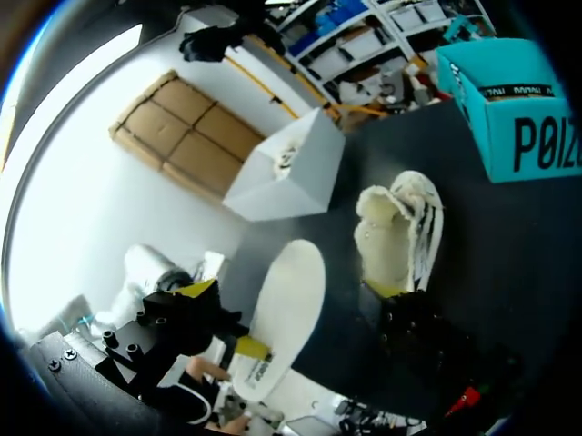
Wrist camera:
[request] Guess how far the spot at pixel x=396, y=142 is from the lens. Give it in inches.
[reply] about 16.0 inches
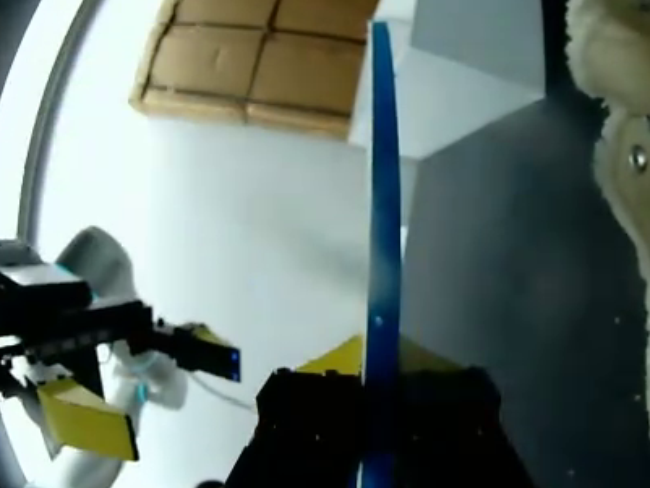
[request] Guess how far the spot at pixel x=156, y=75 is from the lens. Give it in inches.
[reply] about 50.2 inches
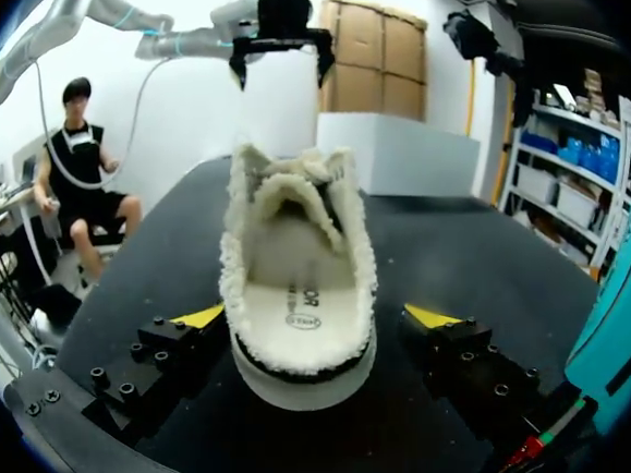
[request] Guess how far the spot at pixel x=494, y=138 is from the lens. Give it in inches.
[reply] about 59.3 inches
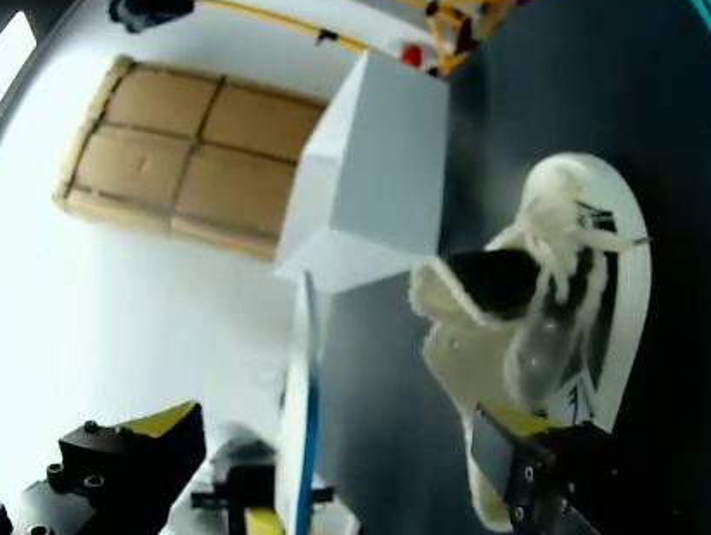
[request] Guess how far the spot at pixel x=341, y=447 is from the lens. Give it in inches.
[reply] about 21.3 inches
